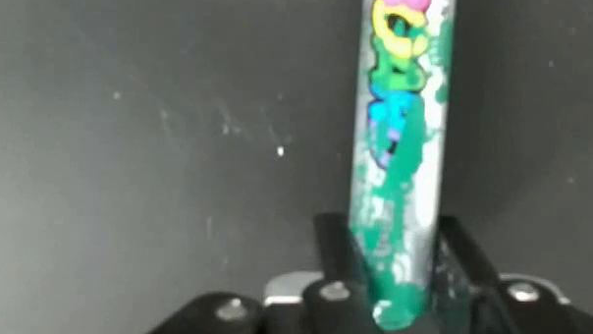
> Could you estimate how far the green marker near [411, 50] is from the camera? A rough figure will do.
15 cm
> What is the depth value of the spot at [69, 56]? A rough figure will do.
17 cm
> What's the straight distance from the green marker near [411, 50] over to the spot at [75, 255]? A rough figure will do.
11 cm
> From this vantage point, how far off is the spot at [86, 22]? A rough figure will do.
17 cm
